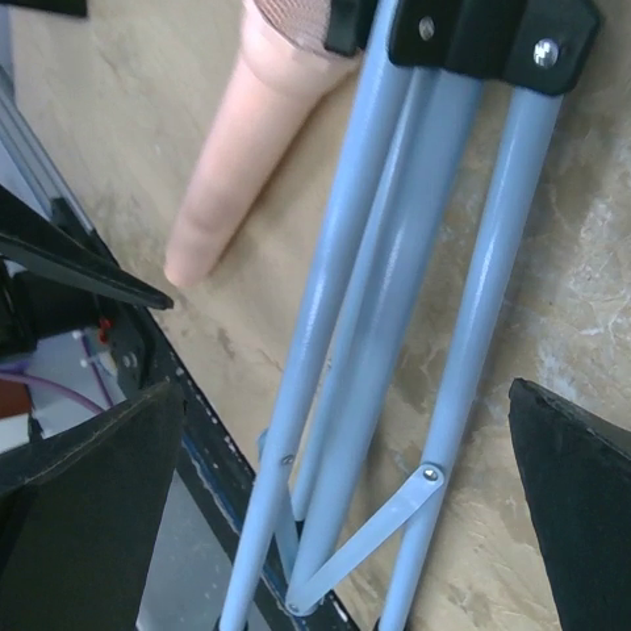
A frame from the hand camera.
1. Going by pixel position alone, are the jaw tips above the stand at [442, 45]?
No.
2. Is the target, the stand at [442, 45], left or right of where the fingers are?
Should be right.
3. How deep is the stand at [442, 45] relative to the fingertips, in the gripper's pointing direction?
The stand at [442, 45]: 6.9 centimetres.
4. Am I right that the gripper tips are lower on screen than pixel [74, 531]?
No.
